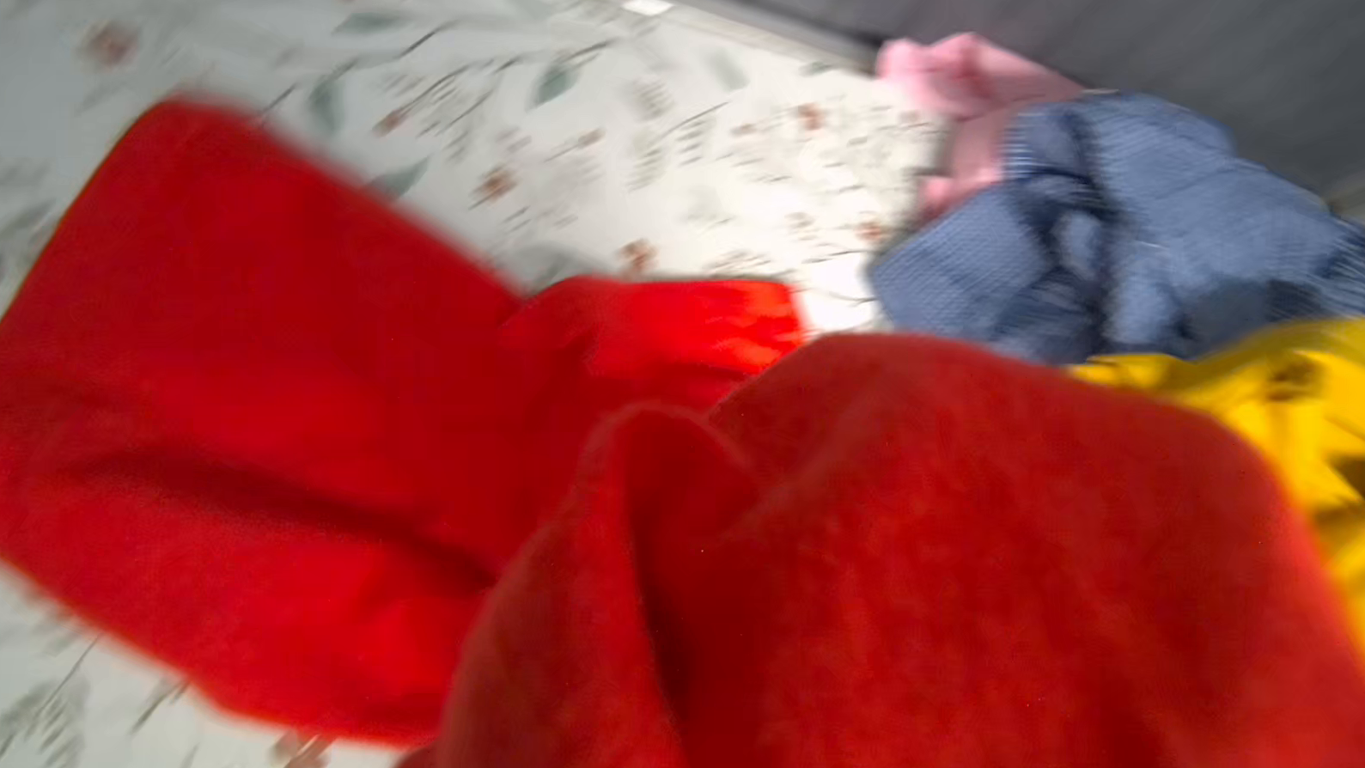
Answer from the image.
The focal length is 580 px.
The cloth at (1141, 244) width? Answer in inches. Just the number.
5.3
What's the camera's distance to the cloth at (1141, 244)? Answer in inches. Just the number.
11.6
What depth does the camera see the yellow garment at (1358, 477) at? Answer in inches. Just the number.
10.2
